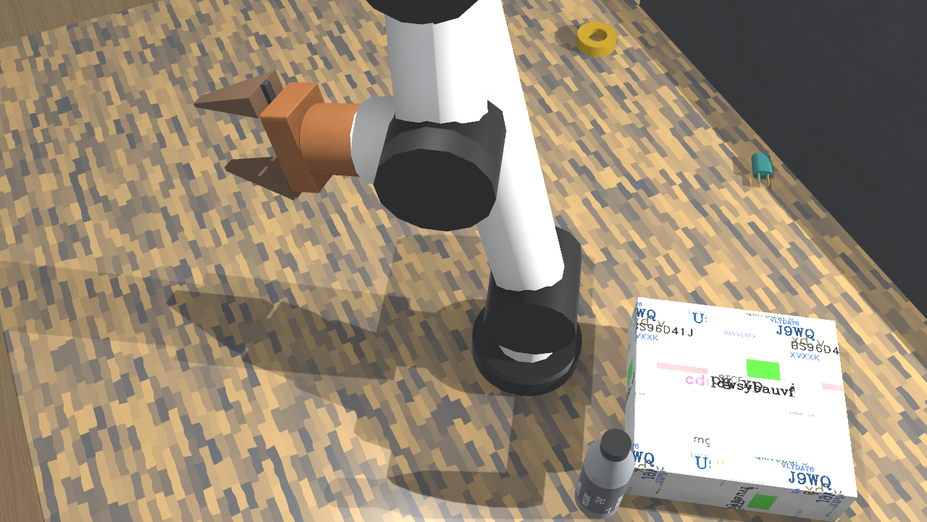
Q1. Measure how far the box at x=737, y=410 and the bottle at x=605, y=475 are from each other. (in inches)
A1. 7.4 inches

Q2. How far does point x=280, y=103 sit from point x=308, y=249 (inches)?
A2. 16.7 inches

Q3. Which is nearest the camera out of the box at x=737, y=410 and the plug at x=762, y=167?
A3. the box

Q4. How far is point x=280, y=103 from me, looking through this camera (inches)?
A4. 32.1 inches

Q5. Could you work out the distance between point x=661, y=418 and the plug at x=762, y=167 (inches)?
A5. 18.6 inches

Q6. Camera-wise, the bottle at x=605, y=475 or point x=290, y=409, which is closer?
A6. the bottle at x=605, y=475

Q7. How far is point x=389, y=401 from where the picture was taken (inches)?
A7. 42.8 inches

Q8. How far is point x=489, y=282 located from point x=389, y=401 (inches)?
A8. 7.7 inches

